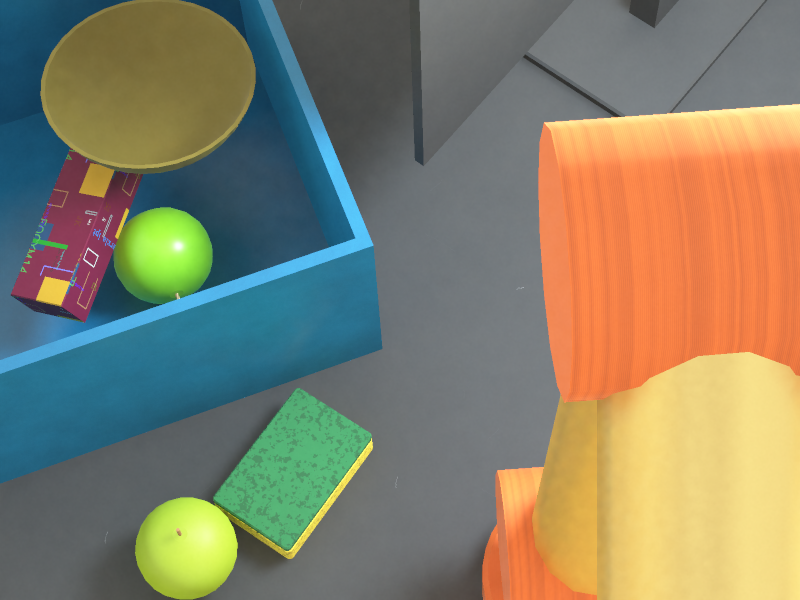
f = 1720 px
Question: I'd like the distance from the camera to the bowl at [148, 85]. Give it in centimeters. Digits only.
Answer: 125

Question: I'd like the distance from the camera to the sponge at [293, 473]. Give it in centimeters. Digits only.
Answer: 121

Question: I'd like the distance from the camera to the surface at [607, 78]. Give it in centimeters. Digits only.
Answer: 136

